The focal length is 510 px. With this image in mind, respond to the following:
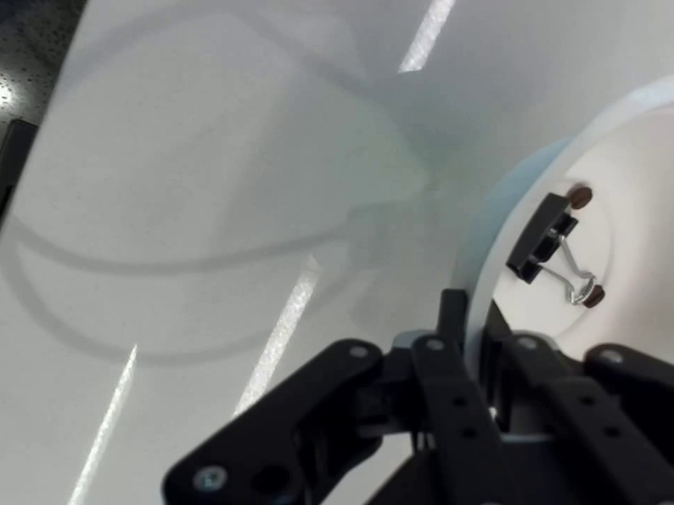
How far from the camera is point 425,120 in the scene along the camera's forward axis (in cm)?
22.6

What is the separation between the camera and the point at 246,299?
0.747 ft

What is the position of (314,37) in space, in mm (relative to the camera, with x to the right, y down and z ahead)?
(-8, -83, 201)

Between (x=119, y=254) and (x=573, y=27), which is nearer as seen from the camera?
(x=119, y=254)

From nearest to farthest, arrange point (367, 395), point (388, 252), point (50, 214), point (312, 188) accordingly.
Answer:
point (367, 395) < point (50, 214) < point (312, 188) < point (388, 252)

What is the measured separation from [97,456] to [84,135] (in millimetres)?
137

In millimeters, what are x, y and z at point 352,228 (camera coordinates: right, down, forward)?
(7, -11, 232)

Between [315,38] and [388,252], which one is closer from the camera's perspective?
[315,38]

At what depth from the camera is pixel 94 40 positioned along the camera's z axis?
0.182 meters

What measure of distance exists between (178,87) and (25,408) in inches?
5.57

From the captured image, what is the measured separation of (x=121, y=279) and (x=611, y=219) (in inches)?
7.99

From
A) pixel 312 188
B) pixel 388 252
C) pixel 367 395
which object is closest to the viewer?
pixel 367 395

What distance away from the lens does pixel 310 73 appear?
0.673ft

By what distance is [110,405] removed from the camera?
0.737ft

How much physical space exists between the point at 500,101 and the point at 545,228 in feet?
0.226

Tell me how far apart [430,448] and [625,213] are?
0.165 meters

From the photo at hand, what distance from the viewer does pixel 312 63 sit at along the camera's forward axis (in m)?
0.204

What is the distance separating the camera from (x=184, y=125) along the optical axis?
19.8 centimetres

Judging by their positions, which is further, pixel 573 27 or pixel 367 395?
pixel 573 27

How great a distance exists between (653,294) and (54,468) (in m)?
0.266

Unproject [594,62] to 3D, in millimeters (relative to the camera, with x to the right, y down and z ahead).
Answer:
(124, -92, 241)

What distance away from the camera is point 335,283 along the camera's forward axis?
238 mm

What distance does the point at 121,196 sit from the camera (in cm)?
20.0
